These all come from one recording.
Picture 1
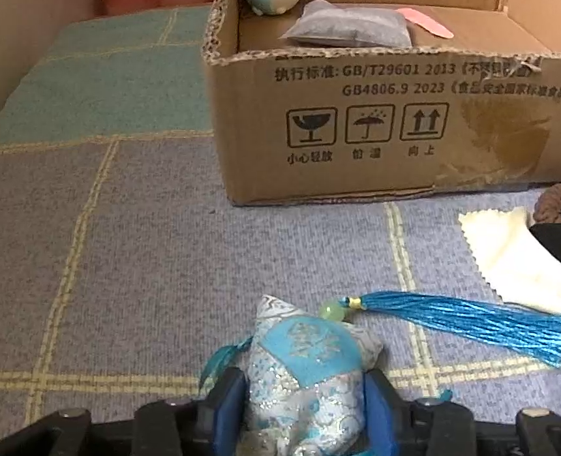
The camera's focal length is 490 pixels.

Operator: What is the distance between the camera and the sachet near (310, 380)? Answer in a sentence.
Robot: I'd say 13.5 cm.
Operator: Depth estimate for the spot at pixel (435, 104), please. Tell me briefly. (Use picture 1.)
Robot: Around 19.3 cm.
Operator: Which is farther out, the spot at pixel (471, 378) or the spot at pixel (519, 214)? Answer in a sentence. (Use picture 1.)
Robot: It would be the spot at pixel (519, 214).
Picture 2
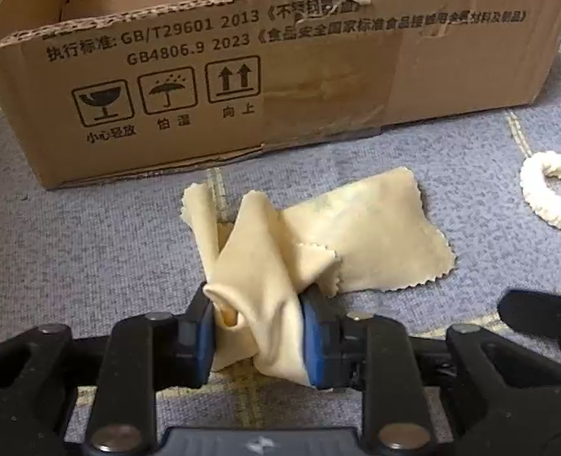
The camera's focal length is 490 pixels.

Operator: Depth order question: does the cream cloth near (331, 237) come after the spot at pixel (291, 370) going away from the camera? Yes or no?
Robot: Yes
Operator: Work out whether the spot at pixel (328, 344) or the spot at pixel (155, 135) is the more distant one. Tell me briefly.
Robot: The spot at pixel (155, 135).
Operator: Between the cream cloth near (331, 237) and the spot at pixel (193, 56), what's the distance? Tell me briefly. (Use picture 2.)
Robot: 7.8 cm or so.
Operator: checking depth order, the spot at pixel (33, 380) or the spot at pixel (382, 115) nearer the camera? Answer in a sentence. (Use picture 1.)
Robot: That's the spot at pixel (33, 380).
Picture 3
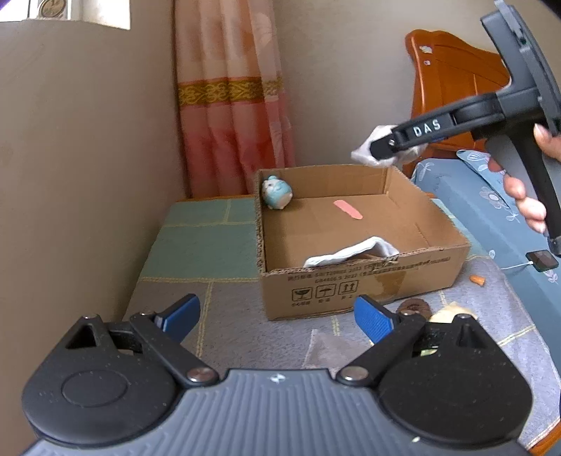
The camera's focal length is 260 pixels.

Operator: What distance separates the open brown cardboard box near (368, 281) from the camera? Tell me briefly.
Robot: Roughly 25.7 cm.
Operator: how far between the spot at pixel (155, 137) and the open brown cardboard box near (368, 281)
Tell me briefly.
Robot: approx 48.5 cm
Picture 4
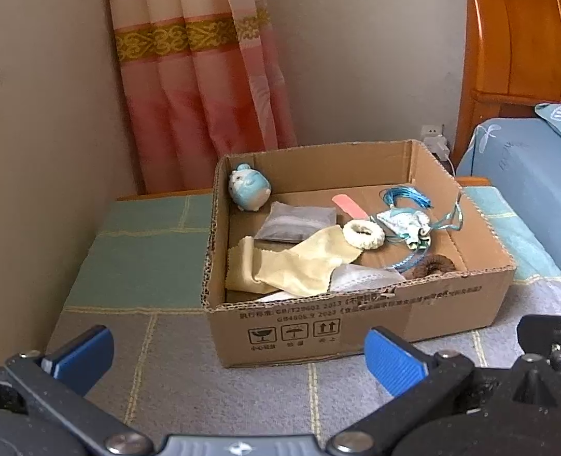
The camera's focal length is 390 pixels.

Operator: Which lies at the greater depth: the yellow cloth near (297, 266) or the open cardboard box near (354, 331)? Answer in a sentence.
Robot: The yellow cloth is further away.
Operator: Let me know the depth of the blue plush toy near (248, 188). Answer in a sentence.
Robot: That's 43.8 cm.
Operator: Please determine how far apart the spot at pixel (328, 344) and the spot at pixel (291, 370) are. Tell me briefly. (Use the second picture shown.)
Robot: Roughly 3.0 cm.
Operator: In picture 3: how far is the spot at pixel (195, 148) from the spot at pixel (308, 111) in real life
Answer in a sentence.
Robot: I'd say 59.8 cm.
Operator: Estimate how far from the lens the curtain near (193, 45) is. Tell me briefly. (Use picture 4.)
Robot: Looks like 64.6 cm.
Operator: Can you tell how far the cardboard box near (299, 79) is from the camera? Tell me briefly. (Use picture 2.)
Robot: 18.1 cm or so.
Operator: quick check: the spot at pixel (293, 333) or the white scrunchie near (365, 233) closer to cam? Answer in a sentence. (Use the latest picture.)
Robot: It looks like the spot at pixel (293, 333) is nearer.
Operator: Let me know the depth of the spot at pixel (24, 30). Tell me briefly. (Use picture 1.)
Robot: Maybe 39.1 cm.
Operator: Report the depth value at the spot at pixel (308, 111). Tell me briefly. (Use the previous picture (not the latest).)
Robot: Looks like 104.1 cm.
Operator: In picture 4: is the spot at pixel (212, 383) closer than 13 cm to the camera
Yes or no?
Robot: No
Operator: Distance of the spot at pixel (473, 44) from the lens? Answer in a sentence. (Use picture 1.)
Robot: I'd say 33.3 cm.
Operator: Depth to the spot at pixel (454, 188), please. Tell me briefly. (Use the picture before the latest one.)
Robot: 79.1 cm from the camera.
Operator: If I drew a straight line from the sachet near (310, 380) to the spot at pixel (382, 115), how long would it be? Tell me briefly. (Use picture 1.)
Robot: About 11.4 cm apart.
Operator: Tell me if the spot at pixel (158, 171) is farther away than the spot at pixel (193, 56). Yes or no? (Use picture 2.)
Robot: Yes
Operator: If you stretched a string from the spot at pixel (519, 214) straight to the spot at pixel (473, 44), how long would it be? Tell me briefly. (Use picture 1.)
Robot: Straight line: 18.3 cm.
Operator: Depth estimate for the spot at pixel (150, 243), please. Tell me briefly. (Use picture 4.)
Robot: Roughly 44.5 cm.
